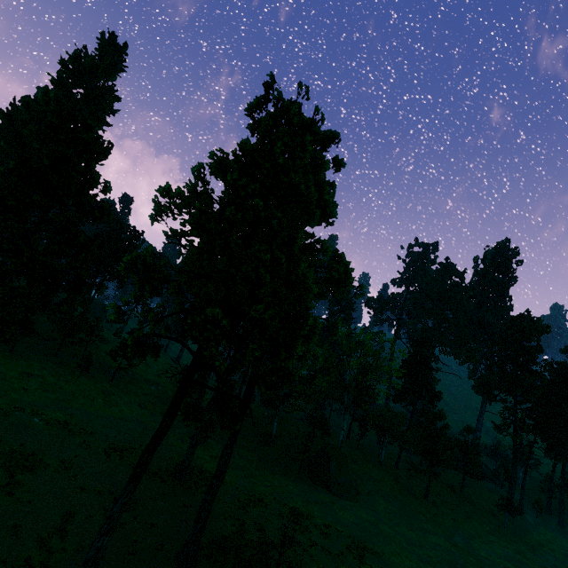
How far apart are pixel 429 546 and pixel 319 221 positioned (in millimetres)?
42542

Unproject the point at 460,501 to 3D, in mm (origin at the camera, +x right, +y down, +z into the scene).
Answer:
(29814, 36873, 48062)

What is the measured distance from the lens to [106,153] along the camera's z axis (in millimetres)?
19969

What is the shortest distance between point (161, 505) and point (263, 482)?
15653 mm

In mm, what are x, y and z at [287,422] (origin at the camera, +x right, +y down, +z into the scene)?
(655, 29298, 59906)

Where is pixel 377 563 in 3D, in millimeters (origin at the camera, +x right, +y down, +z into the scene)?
(8876, 26459, 26922)

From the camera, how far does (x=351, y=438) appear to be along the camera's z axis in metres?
63.7

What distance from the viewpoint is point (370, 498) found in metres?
41.3

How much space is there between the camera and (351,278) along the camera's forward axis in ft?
65.1

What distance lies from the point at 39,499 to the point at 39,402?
46.6 feet

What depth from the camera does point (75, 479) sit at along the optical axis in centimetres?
2284

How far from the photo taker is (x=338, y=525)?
3103 cm

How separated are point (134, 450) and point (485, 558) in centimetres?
4390

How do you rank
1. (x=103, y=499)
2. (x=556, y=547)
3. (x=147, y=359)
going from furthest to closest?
1. (x=147, y=359)
2. (x=556, y=547)
3. (x=103, y=499)

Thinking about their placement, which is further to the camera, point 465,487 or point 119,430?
point 465,487

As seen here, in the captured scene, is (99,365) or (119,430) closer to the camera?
(119,430)

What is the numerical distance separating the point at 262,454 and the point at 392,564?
2165 cm

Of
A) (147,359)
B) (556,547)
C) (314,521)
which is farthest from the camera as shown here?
(147,359)

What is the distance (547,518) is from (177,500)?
71.0 m

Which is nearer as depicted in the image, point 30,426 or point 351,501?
point 30,426

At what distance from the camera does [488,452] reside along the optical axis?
234ft

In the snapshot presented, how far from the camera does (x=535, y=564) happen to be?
3738cm

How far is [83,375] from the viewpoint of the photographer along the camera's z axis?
4003 centimetres
